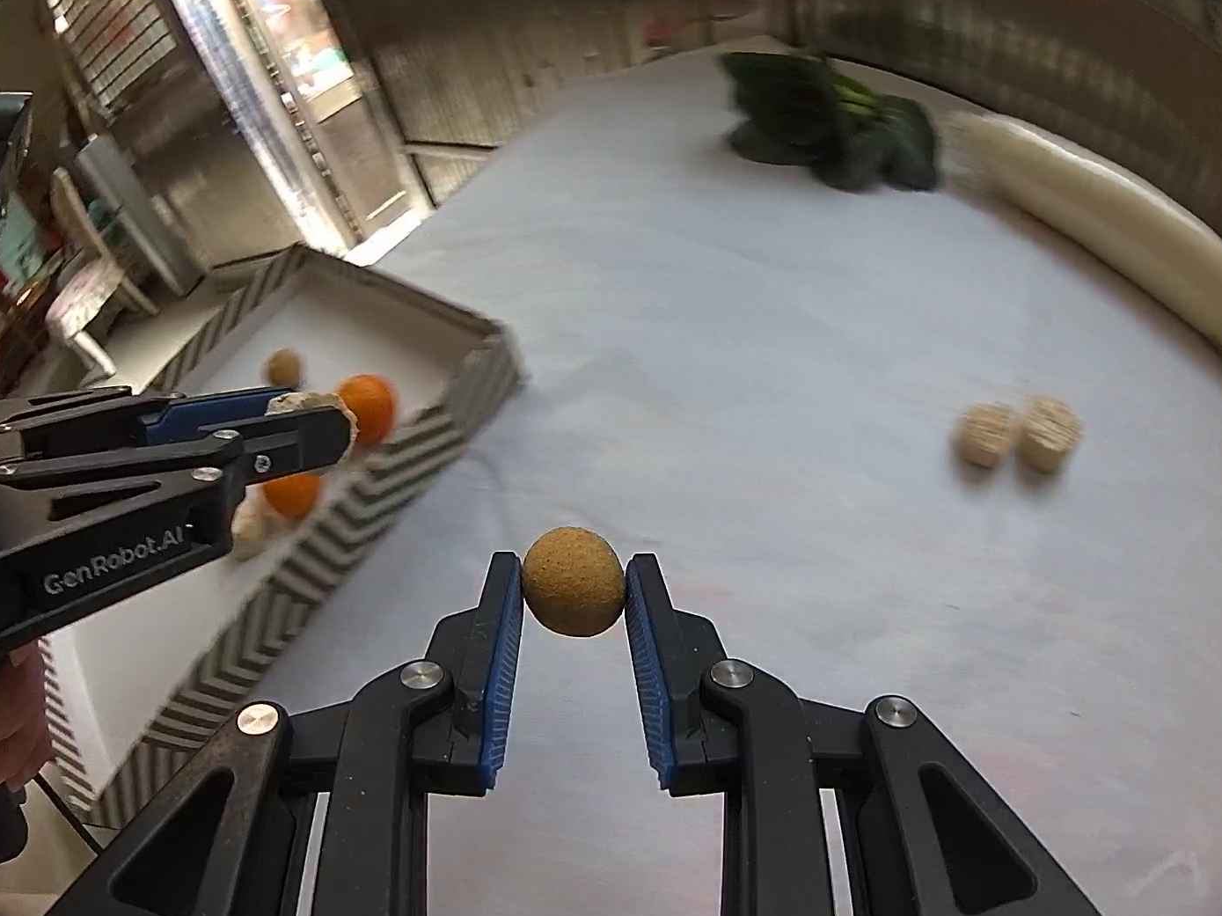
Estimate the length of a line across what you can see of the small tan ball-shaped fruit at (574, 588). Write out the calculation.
Real span: about 2.5 cm
Endpoints: (574, 527), (574, 637)
Apparent span = 637 - 527 = 110 px
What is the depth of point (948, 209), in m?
0.27
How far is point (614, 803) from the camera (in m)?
0.15
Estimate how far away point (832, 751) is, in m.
0.06
